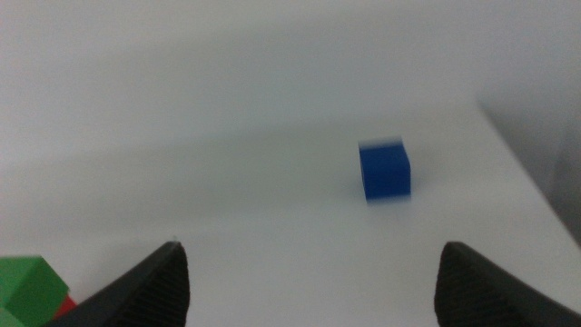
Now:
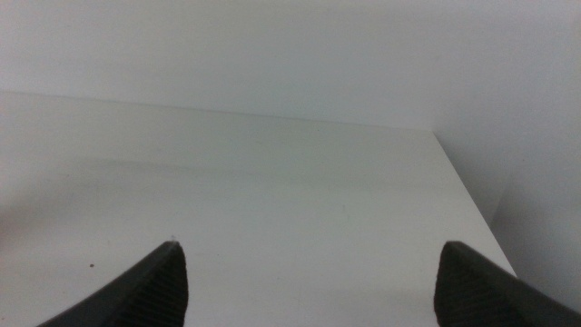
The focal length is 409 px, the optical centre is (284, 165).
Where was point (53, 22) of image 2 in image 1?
[78, 83]
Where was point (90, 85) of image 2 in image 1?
[129, 130]
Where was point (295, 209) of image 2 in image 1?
[350, 225]
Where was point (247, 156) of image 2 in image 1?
[291, 172]
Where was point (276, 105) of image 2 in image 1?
[306, 105]
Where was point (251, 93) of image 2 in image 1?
[279, 99]
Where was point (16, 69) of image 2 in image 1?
[60, 132]
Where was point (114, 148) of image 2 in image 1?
[168, 194]
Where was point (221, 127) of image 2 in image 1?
[259, 143]
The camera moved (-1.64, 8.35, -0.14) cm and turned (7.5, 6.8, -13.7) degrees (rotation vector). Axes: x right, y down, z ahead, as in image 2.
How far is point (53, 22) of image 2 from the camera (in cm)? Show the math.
In image 1: (78, 83)
Lens distortion: small
Corrected for the turn = (78, 83) rotated by (-7.5, -6.8, 13.7) degrees = (41, 80)
Parallax in y = 80 - 22 = 58 px
Pixels from centre = 80 - 165 = -85 px
Depth = (focal length * move down - pixels from centre * move ahead) / parallax = (409 * 8.35 - (-85) * (-0.14)) / 58 = (3415.15 - 11.9) / 58 = 3403.25 / 58 = 58.7 cm
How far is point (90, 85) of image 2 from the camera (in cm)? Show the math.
In image 1: (129, 130)
Lens distortion: small
Corrected for the turn = (129, 130) rotated by (-7.5, -6.8, 13.7) degrees = (80, 140)
Parallax in y = 140 - 85 = 55 px
Pixels from centre = 140 - 165 = -25 px
Depth = (focal length * move down - pixels from centre * move ahead) / parallax = (409 * 8.35 - (-25) * (-0.14)) / 55 = (3415.15 - 3.5) / 55 = 3411.65 / 55 = 62.0 cm
